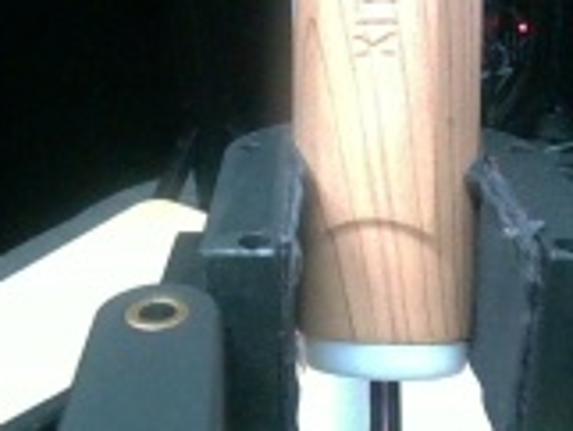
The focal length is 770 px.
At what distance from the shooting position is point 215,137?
159.8 centimetres

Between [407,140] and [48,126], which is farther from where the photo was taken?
[48,126]

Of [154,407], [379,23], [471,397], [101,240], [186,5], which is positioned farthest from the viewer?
[186,5]

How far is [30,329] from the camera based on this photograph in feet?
1.89

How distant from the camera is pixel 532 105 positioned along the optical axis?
2.10m

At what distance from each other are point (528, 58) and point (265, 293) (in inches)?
82.83

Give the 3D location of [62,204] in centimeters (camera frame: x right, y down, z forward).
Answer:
(-43.2, -2.3, 150.3)

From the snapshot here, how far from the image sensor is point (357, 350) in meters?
0.10

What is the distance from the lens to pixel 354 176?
0.10m

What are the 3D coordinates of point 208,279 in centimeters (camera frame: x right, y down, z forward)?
(-0.8, 0.6, 7.8)

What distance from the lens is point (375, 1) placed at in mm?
92

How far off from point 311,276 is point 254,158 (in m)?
0.02

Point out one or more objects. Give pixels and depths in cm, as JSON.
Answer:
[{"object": "strainer", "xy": [386, 55], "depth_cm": 9.3}]

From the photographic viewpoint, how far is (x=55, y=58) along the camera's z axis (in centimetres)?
140.7

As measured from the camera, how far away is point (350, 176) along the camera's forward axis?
0.311ft

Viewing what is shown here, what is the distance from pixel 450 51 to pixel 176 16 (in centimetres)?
140.9

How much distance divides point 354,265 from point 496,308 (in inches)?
0.70
